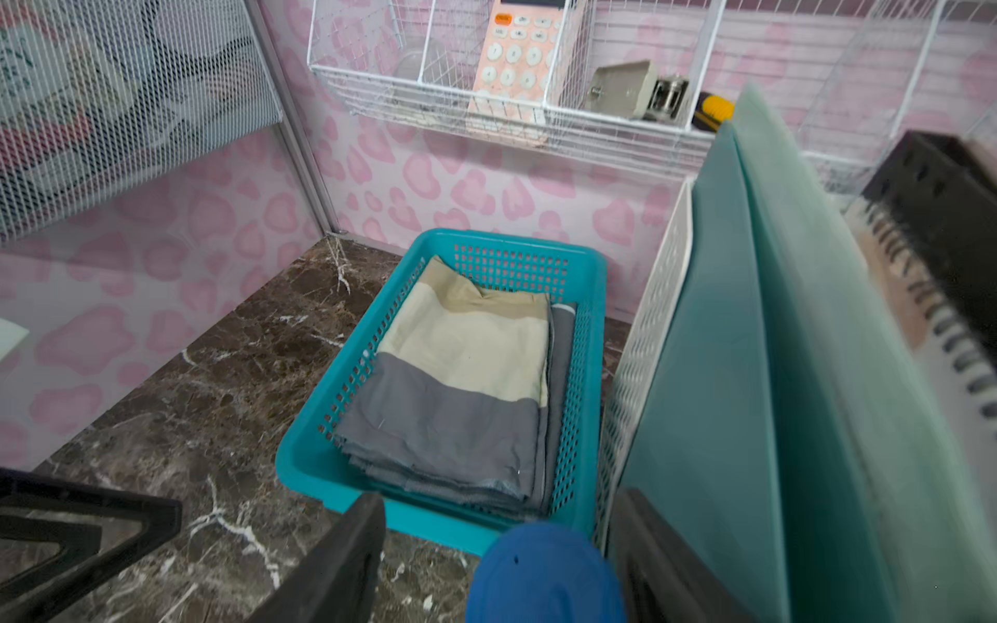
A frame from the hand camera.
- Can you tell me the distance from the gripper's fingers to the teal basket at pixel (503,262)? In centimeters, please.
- 43.1 cm, roughly.
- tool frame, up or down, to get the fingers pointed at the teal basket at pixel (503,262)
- Move down.
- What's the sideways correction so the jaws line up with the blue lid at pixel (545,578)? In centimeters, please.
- Should be 2.2 cm to the right.
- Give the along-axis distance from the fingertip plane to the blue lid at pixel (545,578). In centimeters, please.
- 2.5 cm ahead.
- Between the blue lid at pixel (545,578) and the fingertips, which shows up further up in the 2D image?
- In the 2D image, the fingertips appear further up.
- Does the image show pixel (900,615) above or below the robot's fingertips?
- Pixel (900,615) appears below the robot's fingertips in the image.
